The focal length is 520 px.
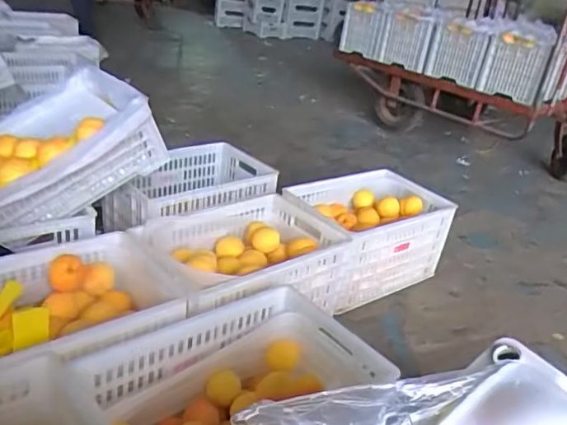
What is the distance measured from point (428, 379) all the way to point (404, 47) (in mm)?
2349

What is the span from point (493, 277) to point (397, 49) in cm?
130.6

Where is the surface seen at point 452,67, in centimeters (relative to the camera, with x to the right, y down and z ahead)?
(80.5, -69.1, 245.9)

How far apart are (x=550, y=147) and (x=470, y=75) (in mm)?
527

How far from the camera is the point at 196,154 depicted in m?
1.822

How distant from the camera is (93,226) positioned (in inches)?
48.37

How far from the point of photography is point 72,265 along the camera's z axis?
3.528 ft

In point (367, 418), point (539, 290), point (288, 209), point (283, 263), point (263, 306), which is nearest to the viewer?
point (367, 418)

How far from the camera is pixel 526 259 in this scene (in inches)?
68.56

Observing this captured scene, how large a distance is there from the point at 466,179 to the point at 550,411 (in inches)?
85.80

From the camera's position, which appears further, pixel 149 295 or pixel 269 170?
pixel 269 170

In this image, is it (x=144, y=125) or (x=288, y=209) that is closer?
(x=144, y=125)

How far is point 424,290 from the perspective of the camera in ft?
5.096

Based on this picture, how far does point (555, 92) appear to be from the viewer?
2207mm

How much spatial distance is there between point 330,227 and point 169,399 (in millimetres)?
587

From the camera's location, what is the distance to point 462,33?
7.460 ft

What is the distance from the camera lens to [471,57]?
2.355 metres

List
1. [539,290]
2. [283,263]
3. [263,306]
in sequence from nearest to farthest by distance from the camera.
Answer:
[263,306] < [283,263] < [539,290]

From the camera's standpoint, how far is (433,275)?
63.01 inches

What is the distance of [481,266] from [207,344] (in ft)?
3.548

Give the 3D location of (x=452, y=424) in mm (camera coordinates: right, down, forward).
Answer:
(142, 178, 433)

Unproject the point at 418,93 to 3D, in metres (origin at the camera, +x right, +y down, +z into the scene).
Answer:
(0.682, -0.603, 2.620)
